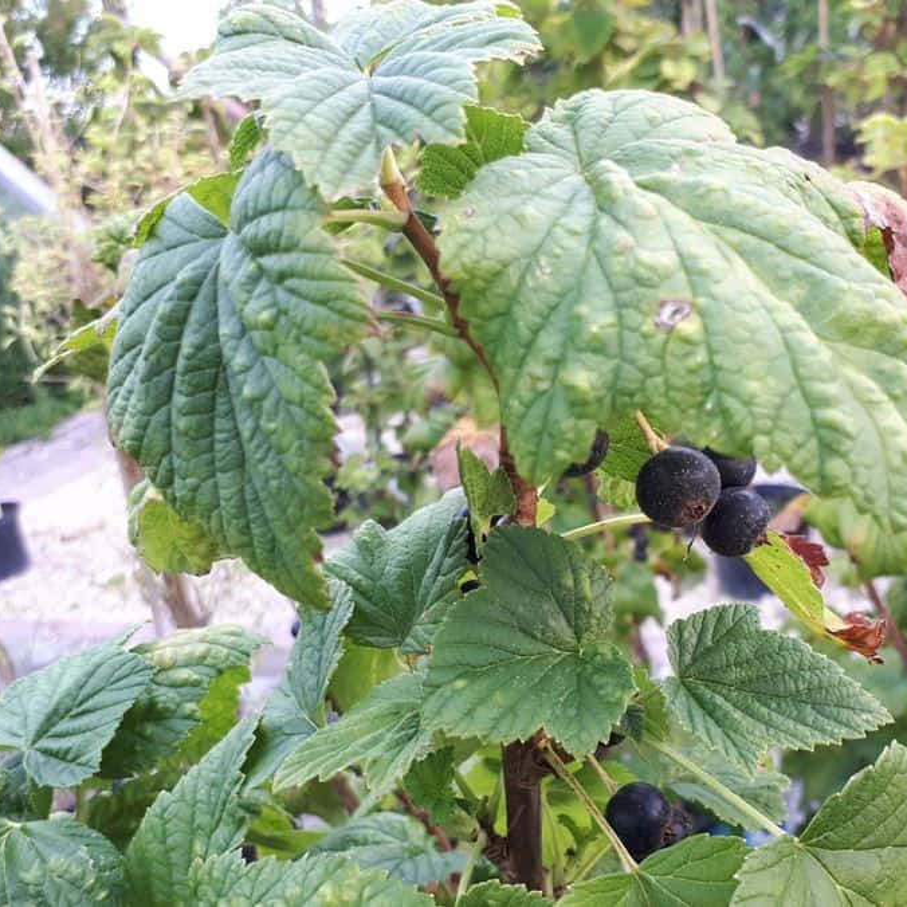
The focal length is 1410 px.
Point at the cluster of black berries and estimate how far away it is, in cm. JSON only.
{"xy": [705, 497], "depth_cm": 20.4}
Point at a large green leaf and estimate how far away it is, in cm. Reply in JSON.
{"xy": [713, 317], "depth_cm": 17.7}
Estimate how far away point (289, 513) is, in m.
0.182
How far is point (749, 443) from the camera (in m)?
0.173
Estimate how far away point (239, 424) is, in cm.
18.5
